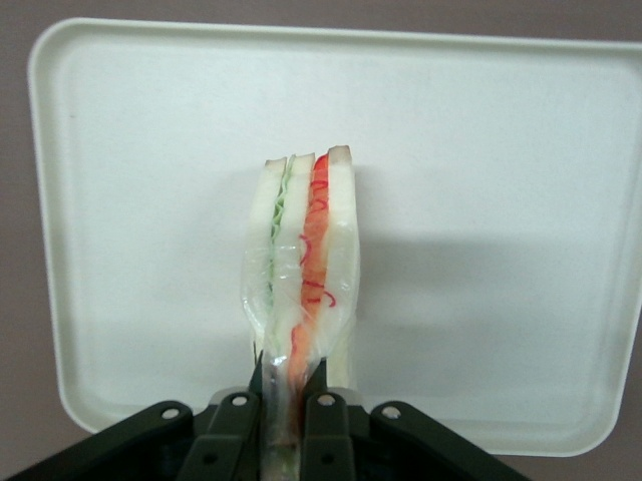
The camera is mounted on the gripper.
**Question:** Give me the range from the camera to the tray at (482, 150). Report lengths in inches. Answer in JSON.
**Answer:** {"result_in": 9.3}

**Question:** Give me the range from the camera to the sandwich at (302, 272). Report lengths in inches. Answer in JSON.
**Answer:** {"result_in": 5.9}

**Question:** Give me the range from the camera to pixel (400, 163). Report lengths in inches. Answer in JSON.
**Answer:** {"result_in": 9.4}

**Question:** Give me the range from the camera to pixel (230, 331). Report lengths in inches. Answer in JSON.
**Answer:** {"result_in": 10.3}

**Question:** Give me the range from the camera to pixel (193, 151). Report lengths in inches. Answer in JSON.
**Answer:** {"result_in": 9.4}

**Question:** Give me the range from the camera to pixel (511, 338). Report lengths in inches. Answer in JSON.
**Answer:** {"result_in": 10.2}

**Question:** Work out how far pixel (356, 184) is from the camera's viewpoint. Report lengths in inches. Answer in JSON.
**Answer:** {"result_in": 9.5}

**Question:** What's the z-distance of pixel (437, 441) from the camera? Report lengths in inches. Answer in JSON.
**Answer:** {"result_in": 3.8}

